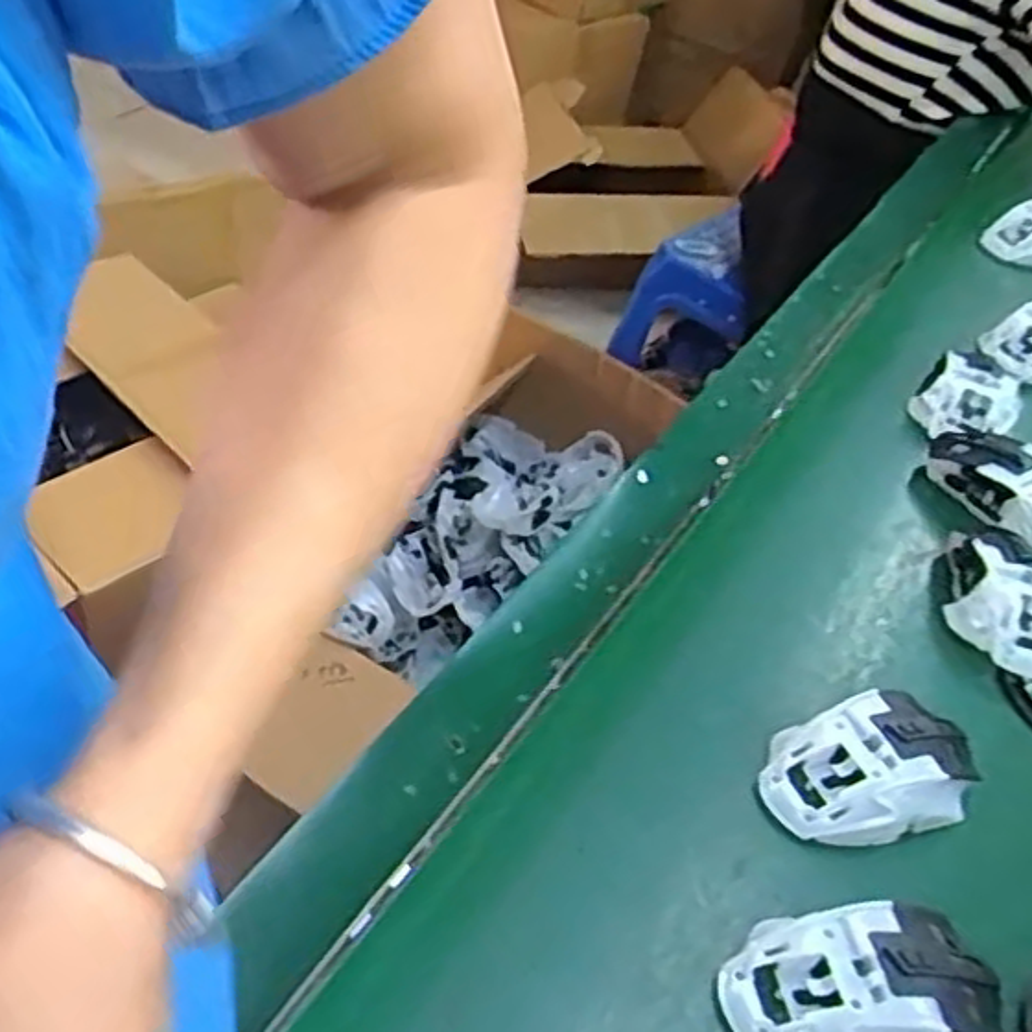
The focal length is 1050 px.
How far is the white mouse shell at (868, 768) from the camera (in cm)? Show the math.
Endpoints: (757, 775), (979, 775)
Physical span ~ 10.9 cm
Apparent span = 979 - 757 = 222 px
Depth = focal length * physical span / apparent span = 1050 * 10.9 / 222 = 51.6 cm
